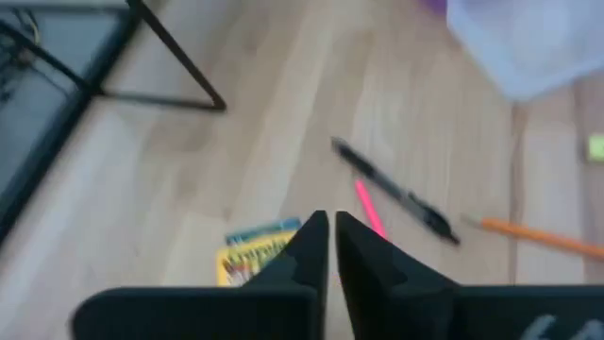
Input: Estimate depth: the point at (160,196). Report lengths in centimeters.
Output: 31.1
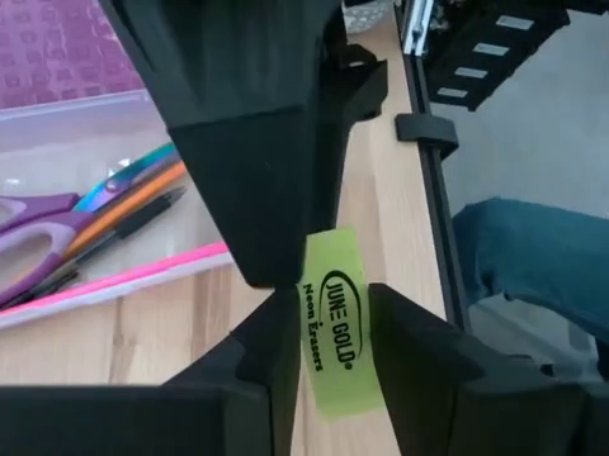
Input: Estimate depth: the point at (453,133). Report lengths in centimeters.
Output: 34.7
